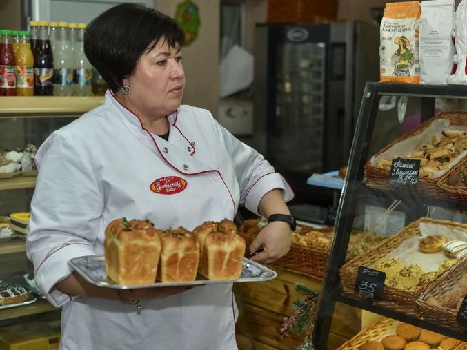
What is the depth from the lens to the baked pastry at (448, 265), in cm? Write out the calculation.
Opposite edges: (437, 271), (456, 259)
Actual size parallel to the image plane ≈ 6.7 cm
Size in the image = √((456 − 437)² + (271 − 259)²) = 22 px
Focal length ≈ 720 px
Depth = focal length × actual size / size in the image = 720 × 6.7 / 22 = 219.3 cm
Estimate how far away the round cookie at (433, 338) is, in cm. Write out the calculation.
Opposite edges: (421, 330), (446, 338)
Actual size parallel to the image plane ≈ 8.1 cm
Size in the image = √((446 − 421)² + (338 − 330)²) = 26 px
Depth = focal length × actual size / size in the image = 720 × 8.1 / 26 = 224.3 cm
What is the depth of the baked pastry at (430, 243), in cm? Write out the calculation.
Opposite edges: (418, 243), (446, 242)
Actual size parallel to the image plane ≈ 9.1 cm
Size in the image = √((446 − 418)² + (243 − 242)²) = 28 px
Depth = focal length × actual size / size in the image = 720 × 9.1 / 28 = 234.0 cm
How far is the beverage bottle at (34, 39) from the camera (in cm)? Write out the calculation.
Opposite edges: (32, 20), (33, 54)
Actual size parallel to the image plane ≈ 14.4 cm
Size in the image = √((33 − 32)² + (54 − 20)²) = 34 px
Depth = focal length × actual size / size in the image = 720 × 14.4 / 34 = 304.9 cm
